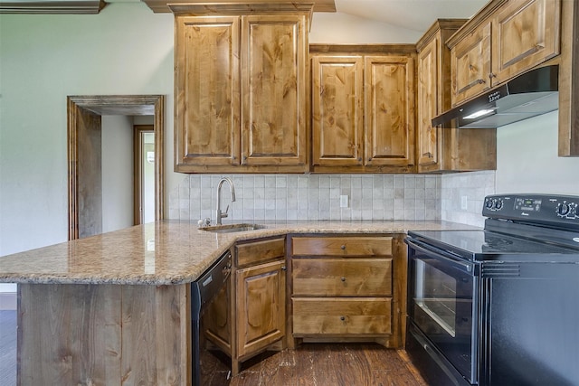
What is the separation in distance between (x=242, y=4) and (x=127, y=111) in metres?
1.52

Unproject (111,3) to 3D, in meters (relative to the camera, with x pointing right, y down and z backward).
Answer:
(-1.54, -1.64, -2.79)

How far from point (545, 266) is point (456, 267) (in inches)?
12.4

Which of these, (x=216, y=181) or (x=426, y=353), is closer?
(x=426, y=353)

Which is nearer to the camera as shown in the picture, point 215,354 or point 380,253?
point 215,354

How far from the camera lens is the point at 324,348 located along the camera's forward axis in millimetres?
2248

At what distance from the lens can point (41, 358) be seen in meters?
1.01

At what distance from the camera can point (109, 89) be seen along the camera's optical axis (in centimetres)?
280

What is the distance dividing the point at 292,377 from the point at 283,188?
1433mm

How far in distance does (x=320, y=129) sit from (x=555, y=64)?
146 centimetres

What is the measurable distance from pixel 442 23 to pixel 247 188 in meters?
1.88

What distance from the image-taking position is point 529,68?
145 centimetres

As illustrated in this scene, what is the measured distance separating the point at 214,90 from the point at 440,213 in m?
2.12

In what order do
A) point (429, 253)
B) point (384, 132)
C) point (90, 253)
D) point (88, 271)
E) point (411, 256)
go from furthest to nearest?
1. point (384, 132)
2. point (411, 256)
3. point (429, 253)
4. point (90, 253)
5. point (88, 271)

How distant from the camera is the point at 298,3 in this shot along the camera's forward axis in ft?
7.52

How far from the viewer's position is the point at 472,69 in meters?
1.90

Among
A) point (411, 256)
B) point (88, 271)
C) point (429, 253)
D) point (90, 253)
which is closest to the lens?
point (88, 271)

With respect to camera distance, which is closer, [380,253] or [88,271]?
[88,271]

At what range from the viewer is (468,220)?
2.40m

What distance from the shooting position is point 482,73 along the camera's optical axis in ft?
5.91

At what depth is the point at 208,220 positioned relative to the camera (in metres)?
2.37

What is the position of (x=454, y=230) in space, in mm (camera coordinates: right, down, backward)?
(1032, 238, -2018)

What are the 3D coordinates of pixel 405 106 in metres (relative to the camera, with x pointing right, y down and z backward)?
(0.91, -0.68, -2.52)
